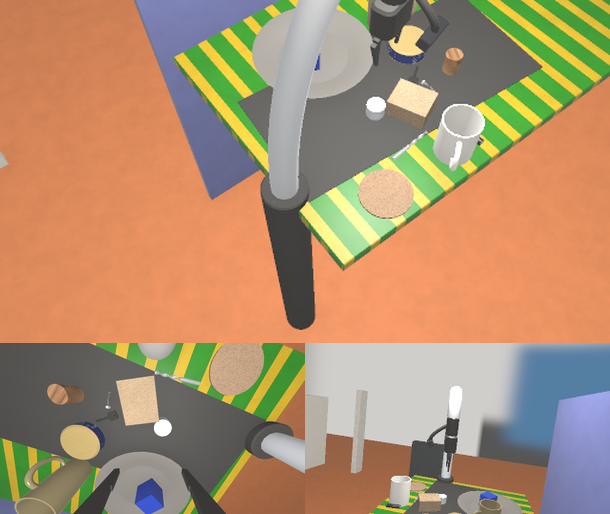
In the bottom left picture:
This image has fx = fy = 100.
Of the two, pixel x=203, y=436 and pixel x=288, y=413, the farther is pixel x=288, y=413.
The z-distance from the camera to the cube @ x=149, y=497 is 9.5 inches.
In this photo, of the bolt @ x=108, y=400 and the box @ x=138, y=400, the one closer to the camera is the box.
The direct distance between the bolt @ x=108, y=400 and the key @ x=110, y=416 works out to 1.4 inches.
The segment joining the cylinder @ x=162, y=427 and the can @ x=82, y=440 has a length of 6.8 inches.
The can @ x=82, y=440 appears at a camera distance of 8.6 inches.
